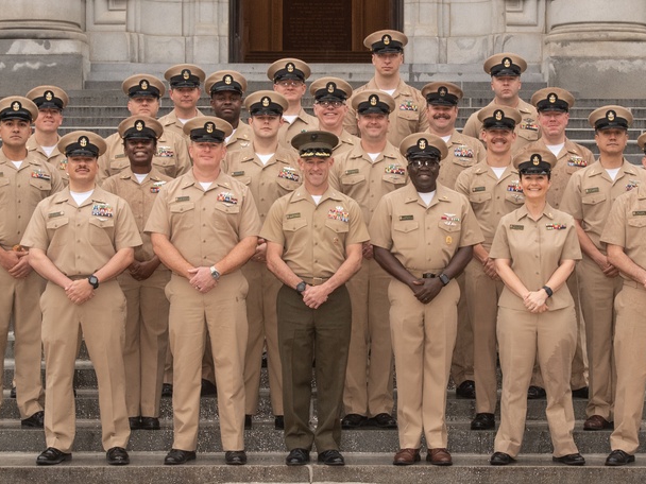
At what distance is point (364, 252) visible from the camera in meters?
8.88

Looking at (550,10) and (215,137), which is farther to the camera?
(550,10)

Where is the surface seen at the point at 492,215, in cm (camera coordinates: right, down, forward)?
(110, -17, 919)

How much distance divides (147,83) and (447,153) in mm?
2222

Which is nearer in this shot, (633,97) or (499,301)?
(499,301)

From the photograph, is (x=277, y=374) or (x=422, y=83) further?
(x=422, y=83)

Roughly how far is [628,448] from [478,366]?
1046 millimetres

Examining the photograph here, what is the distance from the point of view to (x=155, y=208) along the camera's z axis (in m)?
8.61

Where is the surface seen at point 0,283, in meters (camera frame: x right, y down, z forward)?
(-2.02, 0.26, 8.93)

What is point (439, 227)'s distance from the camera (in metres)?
8.58

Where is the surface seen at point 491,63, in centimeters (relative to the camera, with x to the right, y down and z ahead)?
(122, -130, 1028)

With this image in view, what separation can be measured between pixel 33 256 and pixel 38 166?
901 mm

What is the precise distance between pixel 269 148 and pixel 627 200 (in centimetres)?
235

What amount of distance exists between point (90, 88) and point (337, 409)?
27.7 ft

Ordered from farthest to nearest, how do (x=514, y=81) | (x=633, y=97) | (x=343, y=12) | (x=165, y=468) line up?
(x=343, y=12) → (x=633, y=97) → (x=514, y=81) → (x=165, y=468)

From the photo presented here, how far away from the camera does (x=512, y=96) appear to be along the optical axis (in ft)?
33.1

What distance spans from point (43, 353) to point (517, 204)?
10.9 feet

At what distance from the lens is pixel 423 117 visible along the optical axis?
1021 centimetres

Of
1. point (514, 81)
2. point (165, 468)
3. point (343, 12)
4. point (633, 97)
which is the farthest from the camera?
point (343, 12)

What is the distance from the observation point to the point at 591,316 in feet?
29.4

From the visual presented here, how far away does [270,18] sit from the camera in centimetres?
2132

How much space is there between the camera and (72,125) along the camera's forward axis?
13569 millimetres

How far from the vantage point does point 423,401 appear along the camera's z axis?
8598 mm
